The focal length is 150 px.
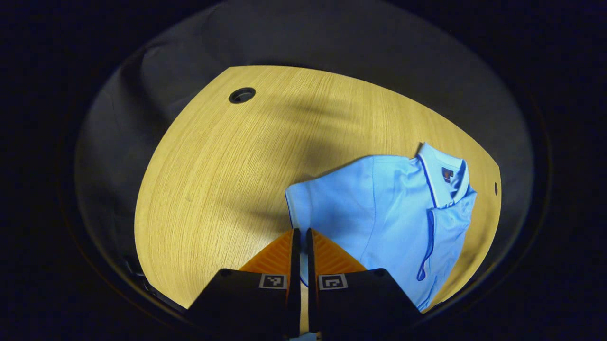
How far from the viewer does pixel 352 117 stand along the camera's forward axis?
0.230m

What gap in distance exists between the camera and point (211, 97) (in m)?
0.249

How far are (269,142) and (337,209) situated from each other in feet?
0.463

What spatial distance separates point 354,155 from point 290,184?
10.3 cm

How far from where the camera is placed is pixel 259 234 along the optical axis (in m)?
0.173

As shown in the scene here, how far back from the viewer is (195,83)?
282mm

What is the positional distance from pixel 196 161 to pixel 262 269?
0.706 feet

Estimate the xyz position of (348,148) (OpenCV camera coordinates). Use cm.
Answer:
(6.6, -4.3, 21.1)

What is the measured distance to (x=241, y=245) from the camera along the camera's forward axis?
0.167m

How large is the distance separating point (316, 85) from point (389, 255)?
1.176 ft

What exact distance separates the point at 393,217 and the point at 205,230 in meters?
0.266

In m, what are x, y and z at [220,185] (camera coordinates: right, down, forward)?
(-0.118, 0.018, 0.192)

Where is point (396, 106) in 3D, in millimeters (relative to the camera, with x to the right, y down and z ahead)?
(195, -162, 244)

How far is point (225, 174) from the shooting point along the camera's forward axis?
0.647 feet

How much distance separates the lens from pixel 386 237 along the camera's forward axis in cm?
16.7

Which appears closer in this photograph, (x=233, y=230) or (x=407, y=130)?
(x=233, y=230)

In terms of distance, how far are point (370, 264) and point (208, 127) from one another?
0.356 metres

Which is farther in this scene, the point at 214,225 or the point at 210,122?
the point at 210,122

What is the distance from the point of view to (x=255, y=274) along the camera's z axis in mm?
68

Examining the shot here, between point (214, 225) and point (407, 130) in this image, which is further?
point (407, 130)

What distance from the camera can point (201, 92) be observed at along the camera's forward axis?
257mm
